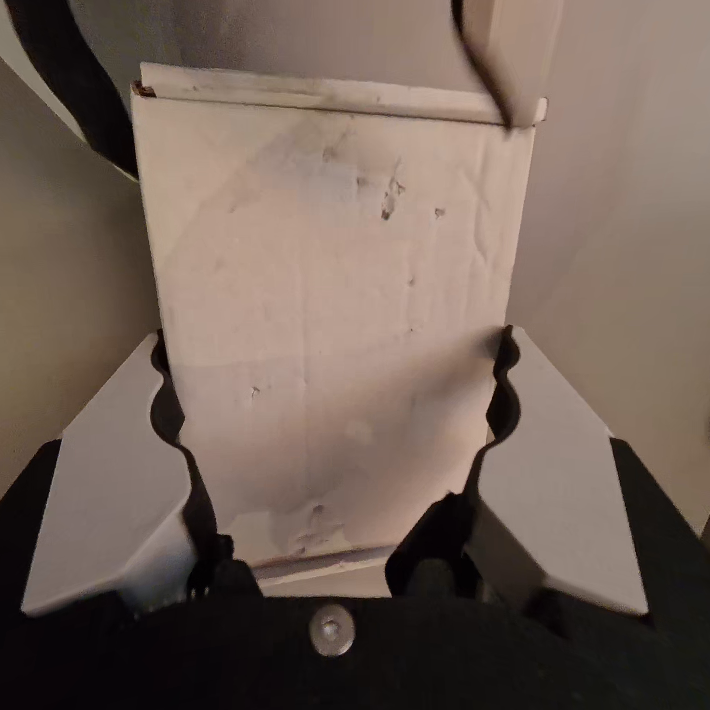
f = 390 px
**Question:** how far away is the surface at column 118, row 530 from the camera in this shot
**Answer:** 62 mm

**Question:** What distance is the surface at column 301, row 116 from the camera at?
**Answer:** 95 mm

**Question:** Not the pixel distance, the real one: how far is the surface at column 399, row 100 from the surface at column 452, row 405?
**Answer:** 91 mm

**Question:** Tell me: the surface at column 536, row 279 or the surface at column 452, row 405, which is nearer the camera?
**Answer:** The surface at column 452, row 405

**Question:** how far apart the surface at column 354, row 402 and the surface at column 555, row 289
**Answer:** 133 mm

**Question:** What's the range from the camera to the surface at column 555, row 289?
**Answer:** 199 mm

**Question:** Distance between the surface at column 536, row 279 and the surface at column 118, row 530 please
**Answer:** 195 mm

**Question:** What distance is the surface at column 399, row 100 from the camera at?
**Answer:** 99 mm

